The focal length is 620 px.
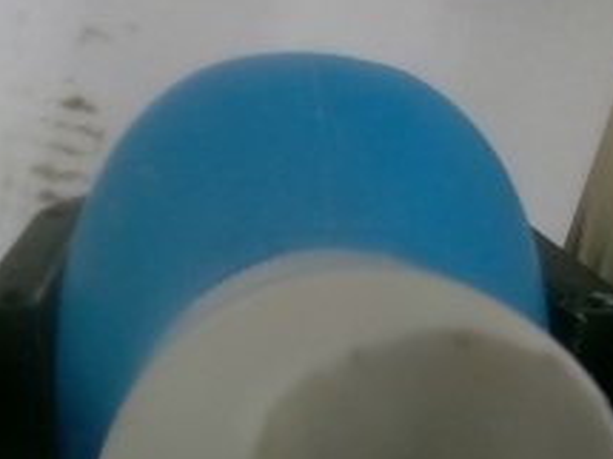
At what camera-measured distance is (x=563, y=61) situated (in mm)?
305

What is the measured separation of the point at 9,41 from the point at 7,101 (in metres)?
0.028

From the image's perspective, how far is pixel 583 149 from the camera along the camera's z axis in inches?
12.23

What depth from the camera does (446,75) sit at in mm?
298

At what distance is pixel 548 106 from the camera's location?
30.6cm

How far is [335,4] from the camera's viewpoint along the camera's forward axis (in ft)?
0.943

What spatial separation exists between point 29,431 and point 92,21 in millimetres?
242

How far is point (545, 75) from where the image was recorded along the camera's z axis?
0.305 m

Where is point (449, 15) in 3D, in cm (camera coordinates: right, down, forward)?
(6.4, -9.9, 29.6)

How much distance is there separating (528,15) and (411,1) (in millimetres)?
55

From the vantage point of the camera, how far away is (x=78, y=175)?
27.7 cm

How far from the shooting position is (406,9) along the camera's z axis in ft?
0.959

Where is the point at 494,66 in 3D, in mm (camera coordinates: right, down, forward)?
(85, -75, 301)

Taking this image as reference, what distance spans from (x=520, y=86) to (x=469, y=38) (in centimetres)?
3.3

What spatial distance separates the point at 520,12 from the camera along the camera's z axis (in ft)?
0.986

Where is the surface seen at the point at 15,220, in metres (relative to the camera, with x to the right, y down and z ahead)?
(-0.137, -0.004, 0.274)

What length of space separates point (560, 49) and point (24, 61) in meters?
0.249

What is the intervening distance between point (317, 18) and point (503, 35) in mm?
86
